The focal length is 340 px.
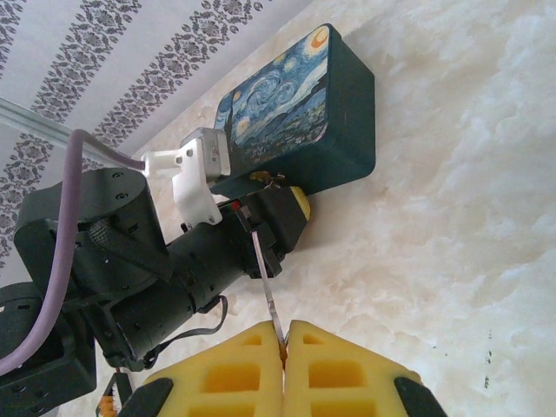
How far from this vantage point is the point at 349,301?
28.0cm

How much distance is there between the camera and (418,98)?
300 millimetres

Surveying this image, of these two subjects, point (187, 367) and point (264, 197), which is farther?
point (264, 197)

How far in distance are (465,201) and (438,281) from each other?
0.196ft

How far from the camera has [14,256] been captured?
734 mm

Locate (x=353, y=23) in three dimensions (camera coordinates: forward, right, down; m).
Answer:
(0.406, 0.090, -0.227)

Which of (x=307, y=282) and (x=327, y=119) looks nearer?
(x=327, y=119)

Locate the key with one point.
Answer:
(265, 278)

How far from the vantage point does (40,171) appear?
809 millimetres

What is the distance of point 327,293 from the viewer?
29.9cm

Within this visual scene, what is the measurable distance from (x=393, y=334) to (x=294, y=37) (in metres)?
0.43

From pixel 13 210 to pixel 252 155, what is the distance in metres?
0.71

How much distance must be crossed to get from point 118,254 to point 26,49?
686 millimetres

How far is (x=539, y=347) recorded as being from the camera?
185 mm

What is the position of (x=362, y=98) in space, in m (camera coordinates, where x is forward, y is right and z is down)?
(0.314, 0.078, -0.105)

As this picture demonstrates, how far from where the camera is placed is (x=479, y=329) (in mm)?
208

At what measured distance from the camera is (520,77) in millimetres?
241
